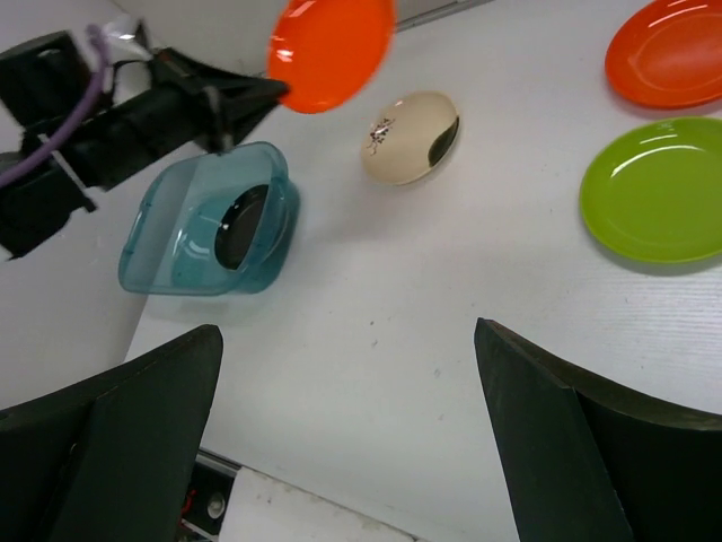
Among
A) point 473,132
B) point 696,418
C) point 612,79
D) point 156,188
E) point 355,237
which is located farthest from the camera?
point 156,188

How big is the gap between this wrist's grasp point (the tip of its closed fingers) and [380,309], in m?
0.399

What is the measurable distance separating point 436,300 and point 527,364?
1.346 feet

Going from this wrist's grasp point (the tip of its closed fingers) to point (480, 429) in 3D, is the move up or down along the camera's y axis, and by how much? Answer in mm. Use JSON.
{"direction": "down", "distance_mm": 132}

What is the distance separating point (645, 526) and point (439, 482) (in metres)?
0.408

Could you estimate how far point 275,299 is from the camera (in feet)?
2.150

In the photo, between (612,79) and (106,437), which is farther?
(612,79)

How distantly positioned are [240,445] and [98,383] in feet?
1.797

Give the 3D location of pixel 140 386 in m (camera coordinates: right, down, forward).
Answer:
(-0.048, 0.024, 0.096)

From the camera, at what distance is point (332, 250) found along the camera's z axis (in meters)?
0.629

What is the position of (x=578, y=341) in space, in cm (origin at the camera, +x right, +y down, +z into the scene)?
(20.0, 6.3, 41.2)

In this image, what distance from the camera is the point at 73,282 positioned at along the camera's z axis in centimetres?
78.8

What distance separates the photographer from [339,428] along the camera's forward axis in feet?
1.701

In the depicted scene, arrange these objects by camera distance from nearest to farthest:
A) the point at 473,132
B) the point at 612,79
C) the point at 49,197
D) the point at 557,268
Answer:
1. the point at 49,197
2. the point at 557,268
3. the point at 612,79
4. the point at 473,132

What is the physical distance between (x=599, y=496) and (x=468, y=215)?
475 mm

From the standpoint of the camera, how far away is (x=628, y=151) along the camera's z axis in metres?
0.440

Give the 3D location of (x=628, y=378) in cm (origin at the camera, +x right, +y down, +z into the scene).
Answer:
(22.8, 9.0, 37.9)

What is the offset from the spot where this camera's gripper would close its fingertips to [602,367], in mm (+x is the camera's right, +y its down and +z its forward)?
(218, 64, 244)

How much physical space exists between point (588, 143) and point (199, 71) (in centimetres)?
40.7

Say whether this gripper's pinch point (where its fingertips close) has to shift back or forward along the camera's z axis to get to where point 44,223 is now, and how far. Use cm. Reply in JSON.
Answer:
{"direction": "forward", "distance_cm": 20.6}

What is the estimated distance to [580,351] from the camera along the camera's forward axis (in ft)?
1.338

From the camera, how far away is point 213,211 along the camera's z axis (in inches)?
32.77

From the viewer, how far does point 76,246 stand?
791mm

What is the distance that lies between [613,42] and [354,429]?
1.703 feet

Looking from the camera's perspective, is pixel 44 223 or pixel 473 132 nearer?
pixel 44 223

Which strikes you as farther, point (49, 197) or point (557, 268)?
point (557, 268)

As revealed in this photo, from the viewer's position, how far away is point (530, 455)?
0.101 m
